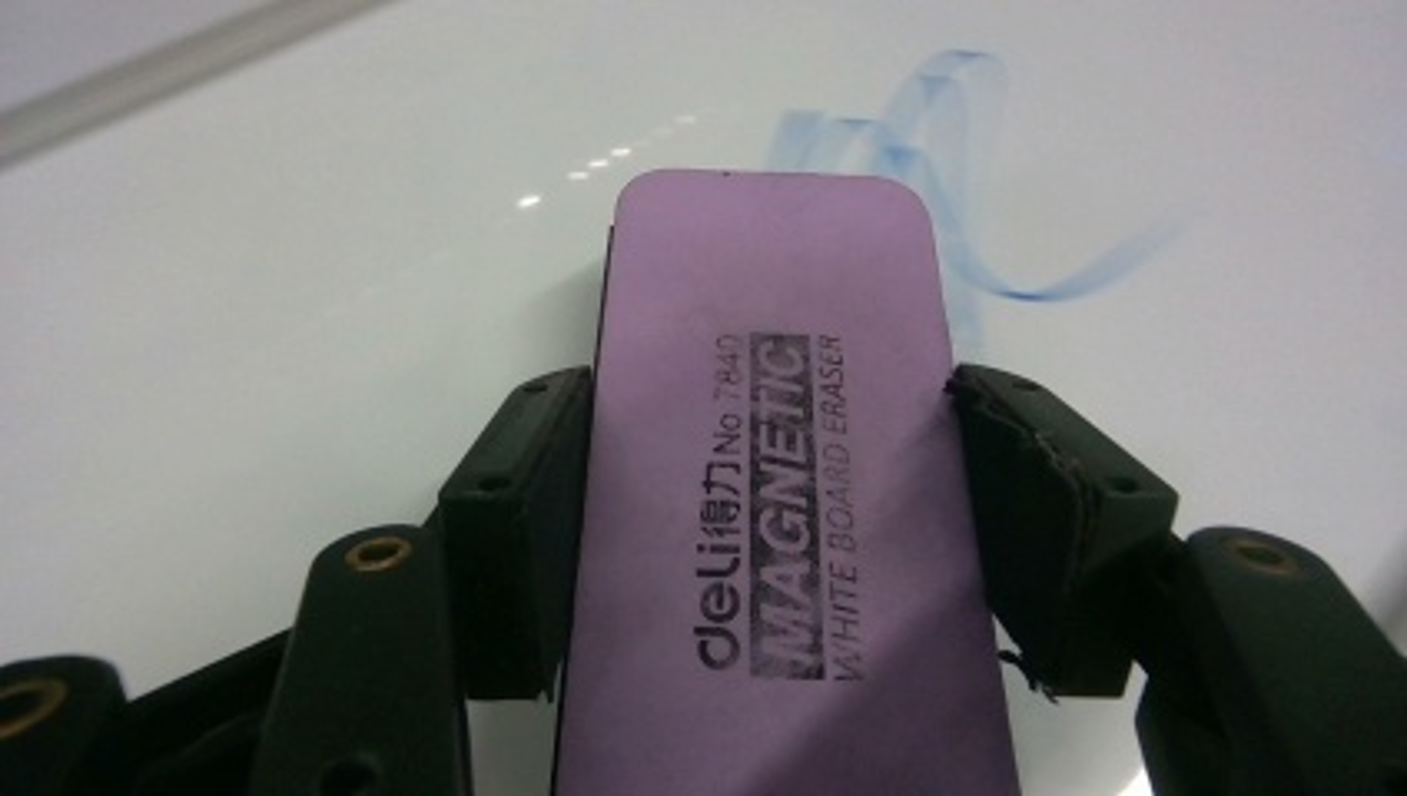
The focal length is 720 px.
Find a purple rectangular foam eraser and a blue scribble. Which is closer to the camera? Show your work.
Purple rectangular foam eraser: at (784, 658), depth ≈ 7.6 cm
Blue scribble: at (920, 147), depth ≈ 16.2 cm
Comparison: 7.6 < 16.2
Answer: purple rectangular foam eraser
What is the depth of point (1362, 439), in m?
0.130
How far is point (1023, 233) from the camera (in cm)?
15.1
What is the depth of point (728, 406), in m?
0.089
